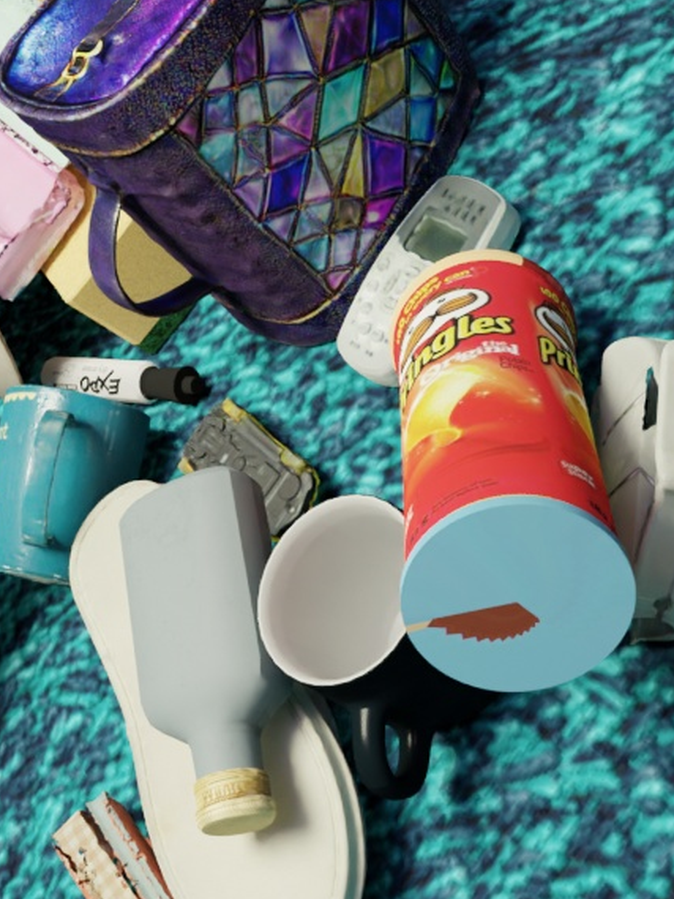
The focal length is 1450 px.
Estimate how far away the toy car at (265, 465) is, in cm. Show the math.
Edges: (194, 428), (311, 504)
Physical size across the line of sight ≈ 7.4 cm
Size in pixels = √((311 - 194)² + (504 - 428)²) = 140 px
Distance = focal length × physical size / size in pixels = 1450 × 7.4 / 140 = 76.6 cm
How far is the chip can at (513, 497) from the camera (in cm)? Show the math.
Edges: (502, 250), (516, 692)
Physical size across the line of sight ≈ 18.1 cm
Size in pixels = √((516 - 502)² + (692 - 250)²) = 442 px
Distance = focal length × physical size / size in pixels = 1450 × 18.1 / 442 = 59.4 cm
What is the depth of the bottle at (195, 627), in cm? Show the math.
Edges: (188, 473), (232, 835)
Physical size across the line of sight ≈ 16.6 cm
Size in pixels = √((232 - 188)² + (835 - 473)²) = 365 px
Distance = focal length × physical size / size in pixels = 1450 × 16.6 / 365 = 65.9 cm
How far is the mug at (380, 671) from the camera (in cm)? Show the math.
Edges: (289, 527), (420, 789)
Physical size across the line of sight ≈ 12.8 cm
Size in pixels = √((420 - 289)² + (789 - 527)²) = 293 px
Distance = focal length × physical size / size in pixels = 1450 × 12.8 / 293 = 63.3 cm
